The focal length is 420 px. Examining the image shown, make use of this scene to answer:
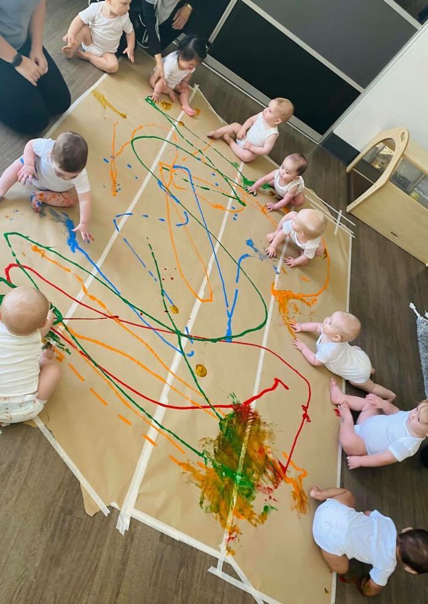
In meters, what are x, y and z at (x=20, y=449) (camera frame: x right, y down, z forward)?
(-0.48, 0.37, 1.05)

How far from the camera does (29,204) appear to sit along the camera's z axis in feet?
4.55

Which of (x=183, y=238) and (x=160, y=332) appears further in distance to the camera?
(x=183, y=238)

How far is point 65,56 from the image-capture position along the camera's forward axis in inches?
74.4

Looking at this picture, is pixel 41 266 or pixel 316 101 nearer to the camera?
pixel 41 266

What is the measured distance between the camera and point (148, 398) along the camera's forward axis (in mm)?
1251

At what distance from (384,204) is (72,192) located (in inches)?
68.0

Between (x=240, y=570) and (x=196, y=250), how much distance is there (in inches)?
42.2

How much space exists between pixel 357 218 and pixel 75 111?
64.0 inches

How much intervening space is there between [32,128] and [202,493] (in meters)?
1.37

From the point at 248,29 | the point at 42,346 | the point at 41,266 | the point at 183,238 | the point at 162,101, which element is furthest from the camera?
the point at 248,29

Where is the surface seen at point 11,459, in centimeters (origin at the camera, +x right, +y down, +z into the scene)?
(-50, 38, 103)

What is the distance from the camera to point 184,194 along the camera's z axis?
178 cm

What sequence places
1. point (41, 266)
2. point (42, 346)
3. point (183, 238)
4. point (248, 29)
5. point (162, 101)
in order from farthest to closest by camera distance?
point (248, 29)
point (162, 101)
point (183, 238)
point (41, 266)
point (42, 346)

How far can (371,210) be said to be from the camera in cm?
242

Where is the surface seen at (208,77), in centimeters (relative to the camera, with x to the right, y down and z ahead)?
(-3, -134, 251)

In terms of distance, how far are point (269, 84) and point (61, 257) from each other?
1962 mm

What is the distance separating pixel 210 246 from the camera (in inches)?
67.2

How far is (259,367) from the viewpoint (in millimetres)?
1508

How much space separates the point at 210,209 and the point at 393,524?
1.33m

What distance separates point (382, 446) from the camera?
1.46 meters

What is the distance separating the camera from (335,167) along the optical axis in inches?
107

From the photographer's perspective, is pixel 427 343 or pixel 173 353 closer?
pixel 173 353
